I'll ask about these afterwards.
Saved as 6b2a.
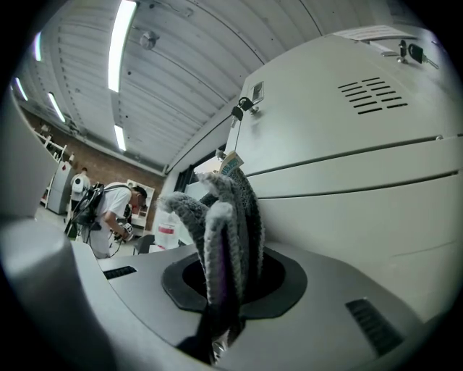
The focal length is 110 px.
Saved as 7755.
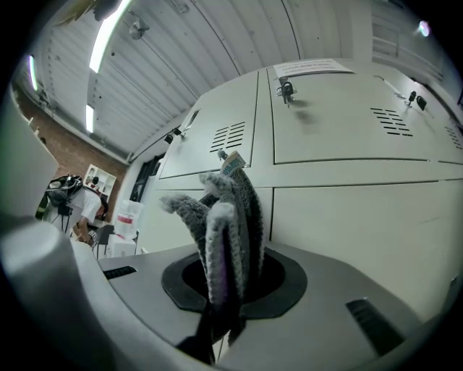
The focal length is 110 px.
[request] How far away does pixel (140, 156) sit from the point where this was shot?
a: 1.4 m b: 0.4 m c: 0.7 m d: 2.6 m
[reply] d
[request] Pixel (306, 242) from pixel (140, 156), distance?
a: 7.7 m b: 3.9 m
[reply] b
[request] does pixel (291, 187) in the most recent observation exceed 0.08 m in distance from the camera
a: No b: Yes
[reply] b
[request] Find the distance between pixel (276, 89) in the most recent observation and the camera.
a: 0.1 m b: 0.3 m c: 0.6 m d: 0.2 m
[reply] d
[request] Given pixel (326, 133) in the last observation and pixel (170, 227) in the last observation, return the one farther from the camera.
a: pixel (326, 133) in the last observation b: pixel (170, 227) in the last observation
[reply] b
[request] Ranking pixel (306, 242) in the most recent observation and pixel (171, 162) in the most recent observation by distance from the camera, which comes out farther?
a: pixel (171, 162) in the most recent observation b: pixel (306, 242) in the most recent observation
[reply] a
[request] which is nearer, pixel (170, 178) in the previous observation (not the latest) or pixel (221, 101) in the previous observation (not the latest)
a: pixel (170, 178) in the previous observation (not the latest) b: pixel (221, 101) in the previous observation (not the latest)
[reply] b
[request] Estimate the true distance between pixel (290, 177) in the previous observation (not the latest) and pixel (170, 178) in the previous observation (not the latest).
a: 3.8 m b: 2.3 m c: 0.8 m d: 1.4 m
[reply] a
